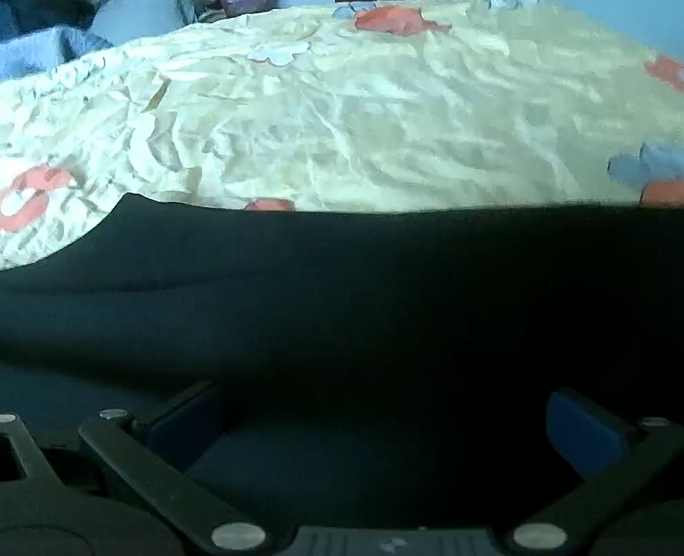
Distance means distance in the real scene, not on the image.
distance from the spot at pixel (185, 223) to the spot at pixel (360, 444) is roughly 14.8cm
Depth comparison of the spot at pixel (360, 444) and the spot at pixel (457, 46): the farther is the spot at pixel (457, 46).
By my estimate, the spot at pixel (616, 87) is 36.2cm from the camera.
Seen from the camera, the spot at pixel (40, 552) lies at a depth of 5.4cm.
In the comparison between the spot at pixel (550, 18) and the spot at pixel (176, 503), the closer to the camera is the spot at pixel (176, 503).
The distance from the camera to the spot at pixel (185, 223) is 25.2cm.
